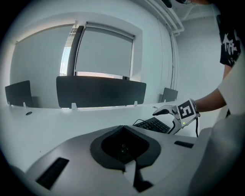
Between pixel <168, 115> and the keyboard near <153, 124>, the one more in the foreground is the keyboard near <153, 124>.
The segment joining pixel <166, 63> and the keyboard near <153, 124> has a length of one thousand one hundred eighty-six millimetres.
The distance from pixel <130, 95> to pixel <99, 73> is four hundred forty-seven millimetres.
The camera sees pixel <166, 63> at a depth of eight hundred fifty-seven millimetres.
